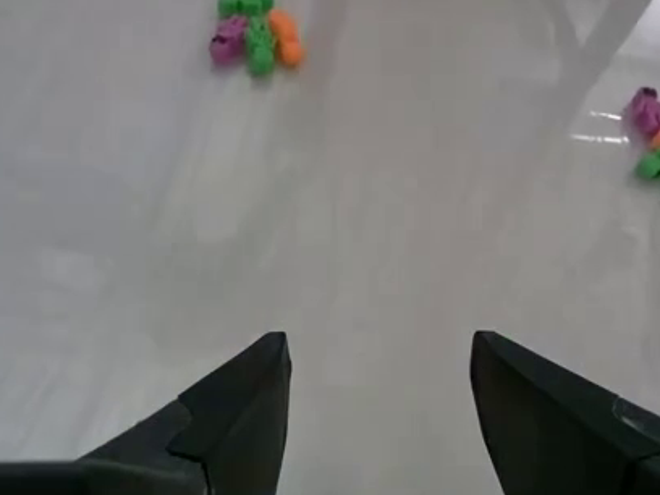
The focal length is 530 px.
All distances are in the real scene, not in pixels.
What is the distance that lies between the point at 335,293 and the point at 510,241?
93 millimetres

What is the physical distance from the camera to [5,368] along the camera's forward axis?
184 millimetres

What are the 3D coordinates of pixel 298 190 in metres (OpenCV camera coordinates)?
(-0.015, -0.027, 0.252)

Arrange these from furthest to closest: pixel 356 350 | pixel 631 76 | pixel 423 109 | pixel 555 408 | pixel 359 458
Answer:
pixel 631 76 > pixel 423 109 > pixel 356 350 > pixel 359 458 > pixel 555 408

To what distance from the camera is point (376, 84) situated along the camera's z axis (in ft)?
0.999

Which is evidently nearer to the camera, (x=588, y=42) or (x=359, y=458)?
(x=359, y=458)

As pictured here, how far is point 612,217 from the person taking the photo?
27.2 cm

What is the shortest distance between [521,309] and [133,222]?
0.175 metres

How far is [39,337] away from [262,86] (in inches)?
6.70

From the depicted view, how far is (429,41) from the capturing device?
33.6 cm

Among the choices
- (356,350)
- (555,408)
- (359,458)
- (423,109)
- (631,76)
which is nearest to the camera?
(555,408)

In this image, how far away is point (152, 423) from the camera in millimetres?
68

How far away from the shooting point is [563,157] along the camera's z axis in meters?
0.293

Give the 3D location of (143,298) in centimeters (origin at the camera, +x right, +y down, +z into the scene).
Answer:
(-7.4, 2.0, 20.8)

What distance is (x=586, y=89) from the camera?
333 millimetres

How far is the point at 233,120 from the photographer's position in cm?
27.1

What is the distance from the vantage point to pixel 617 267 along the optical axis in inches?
9.97

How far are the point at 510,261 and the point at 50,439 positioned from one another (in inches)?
7.96

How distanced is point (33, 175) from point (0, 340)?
0.262 feet

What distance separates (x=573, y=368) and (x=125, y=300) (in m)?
0.187

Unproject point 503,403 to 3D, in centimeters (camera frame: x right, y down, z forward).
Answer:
(2.9, 2.7, 8.8)

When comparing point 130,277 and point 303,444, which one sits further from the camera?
point 130,277
